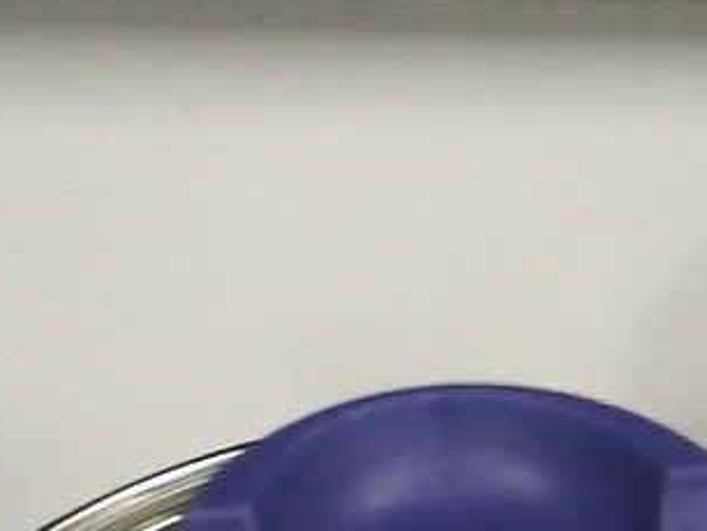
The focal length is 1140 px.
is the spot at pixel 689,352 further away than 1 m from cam no
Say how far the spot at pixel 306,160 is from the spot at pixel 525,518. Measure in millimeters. Looks like 369 mm.
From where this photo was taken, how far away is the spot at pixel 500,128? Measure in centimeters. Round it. About 49 cm from the camera.
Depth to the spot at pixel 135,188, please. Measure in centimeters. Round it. About 47 cm.
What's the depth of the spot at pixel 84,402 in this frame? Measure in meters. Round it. 0.50 m.
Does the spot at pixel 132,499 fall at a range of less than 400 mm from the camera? yes
